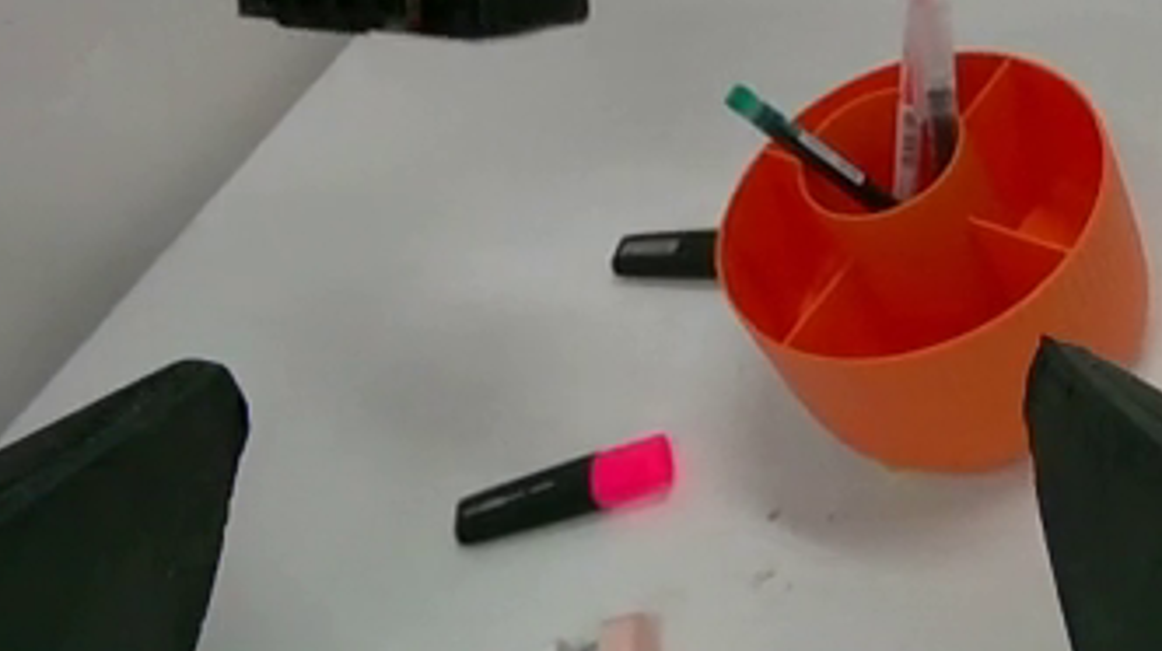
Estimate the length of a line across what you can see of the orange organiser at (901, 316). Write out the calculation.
Physical span ≈ 13.4 cm
Opposite edges: (774, 362), (1126, 189)
Span in pixels = √((1126 - 774)² + (362 - 189)²) = 392 px
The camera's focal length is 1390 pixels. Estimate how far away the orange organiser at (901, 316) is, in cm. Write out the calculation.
Depth = focal length · physical span / span in pixels = 1390 · 13.4 / 392 = 47.5 cm
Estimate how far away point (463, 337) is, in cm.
71.1
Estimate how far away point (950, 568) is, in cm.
50.2
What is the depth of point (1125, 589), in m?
0.117
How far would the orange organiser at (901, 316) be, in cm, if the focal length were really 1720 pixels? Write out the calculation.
Depth = focal length · physical span / span in pixels = 1720 · 13.4 / 392 = 58.8 cm
